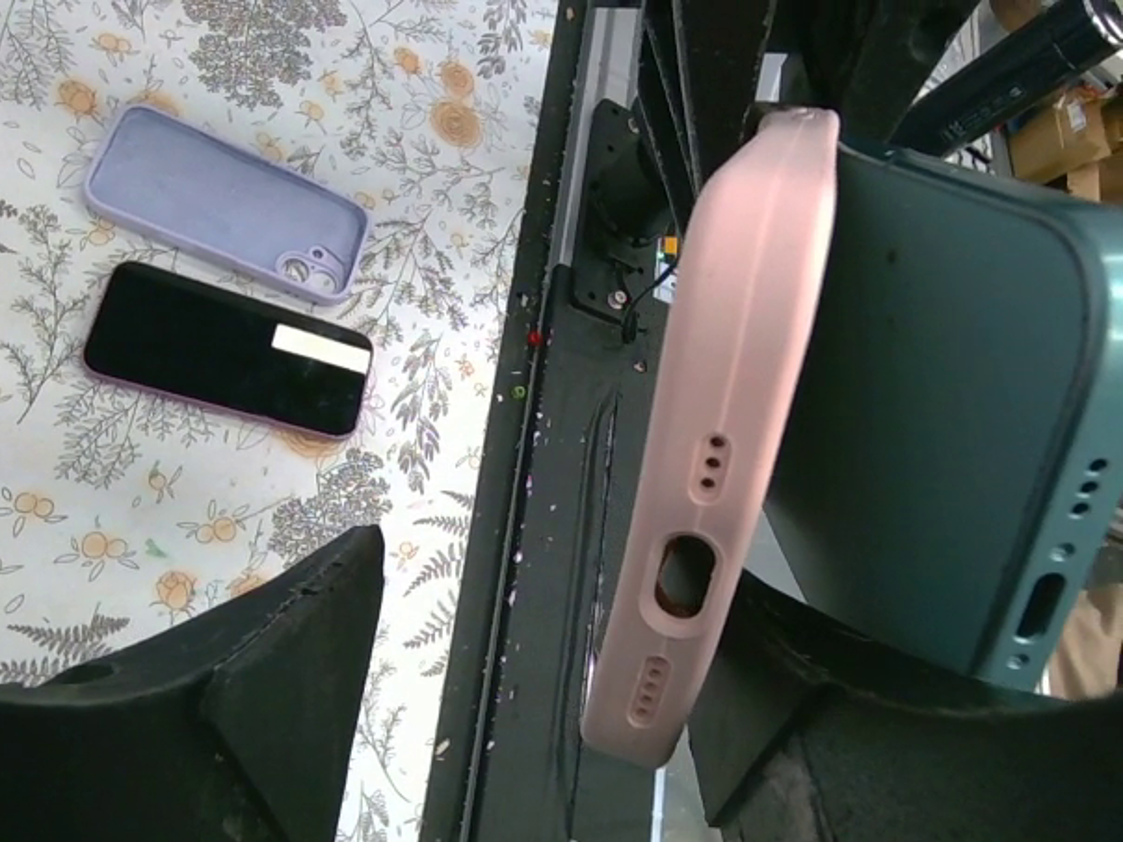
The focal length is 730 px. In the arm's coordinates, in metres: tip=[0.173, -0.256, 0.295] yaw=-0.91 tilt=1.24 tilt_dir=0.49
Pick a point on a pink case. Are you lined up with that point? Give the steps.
Pink case: at (757, 240)
Where the gripper would land if lowered straight down: (521, 546)
Offset right in the picture ≈ -0.018 m, after correcting for the viewing angle (in raw pixels, the point is right of the landing spot)
Offset up in the picture ≈ 0.013 m
Picture right, in the arm's axes = (cos(yaw), sin(yaw)) = (cos(-0.91), sin(-0.91)) = (0.614, -0.790)
Picture up, in the arm's axes = (-sin(yaw), cos(yaw)) = (0.790, 0.614)
Move = offset right × picture right + offset up × picture up = -0.018 × (0.614, -0.790) + 0.013 × (0.790, 0.614) = (-0.001, 0.022) m
Target = tip + move = (0.173, -0.256) + (-0.001, 0.022) = (0.172, -0.234) m
Length of the move = √((-0.001)² + 0.022²) = 0.022 m
Lined up (within 0.02 m)? 0.022 ≥ 0.02, so no
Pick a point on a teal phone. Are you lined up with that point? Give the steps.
Teal phone: at (947, 484)
Where the gripper would land if lowered straight down: (521, 546)
Offset right in the picture ≈ 0.010 m
Offset up in the picture ≈ -0.008 m, after correcting for the viewing angle (in raw pixels, the point is above the landing spot)
Picture right, in the arm's axes = (cos(yaw), sin(yaw)) = (cos(-0.91), sin(-0.91)) = (0.614, -0.790)
Picture up, in the arm's axes = (-sin(yaw), cos(yaw)) = (0.790, 0.614)
Move = offset right × picture right + offset up × picture up = 0.010 × (0.614, -0.790) + (-0.008) × (0.790, 0.614) = (0.000, -0.013) m
Target = tip + move = (0.173, -0.256) + (0.000, -0.013) = (0.173, -0.269) m
Length of the move = √(0.000² + (-0.013)²) = 0.013 m
Lined up (within 0.02 m)? 0.013 < 0.02, so yes
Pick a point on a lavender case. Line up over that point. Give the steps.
Lavender case: at (162, 177)
Where the gripper would land if lowered straight down: (521, 546)
Offset right in the picture ≈ -0.101 m
Offset up in the picture ≈ 0.255 m
Picture right, in the arm's axes = (cos(yaw), sin(yaw)) = (cos(-0.91), sin(-0.91)) = (0.614, -0.790)
Picture up, in the arm's axes = (-sin(yaw), cos(yaw)) = (0.790, 0.614)
Move = offset right × picture right + offset up × picture up = -0.101 × (0.614, -0.790) + 0.255 × (0.790, 0.614) = (0.139, 0.236) m
Target = tip + move = (0.173, -0.256) + (0.139, 0.236) = (0.312, -0.020) m
Length of the move = √(0.139² + 0.236²) = 0.274 m
Lined up to begin with (within 0.02 m)? 0.274 ≥ 0.02, so no
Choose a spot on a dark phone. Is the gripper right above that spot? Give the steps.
Dark phone: at (186, 339)
Where the gripper would land if lowered straight down: (521, 546)
Offset right in the picture ≈ -0.074 m
Offset up in the picture ≈ 0.156 m
Picture right, in the arm's axes = (cos(yaw), sin(yaw)) = (cos(-0.91), sin(-0.91)) = (0.614, -0.790)
Picture up, in the arm's axes = (-sin(yaw), cos(yaw)) = (0.790, 0.614)
Move = offset right × picture right + offset up × picture up = -0.074 × (0.614, -0.790) + 0.156 × (0.790, 0.614) = (0.078, 0.154) m
Target = tip + move = (0.173, -0.256) + (0.078, 0.154) = (0.251, -0.102) m
Length of the move = √(0.078² + 0.154²) = 0.173 m
Lined up (within 0.02 m)? 0.173 ≥ 0.02, so no
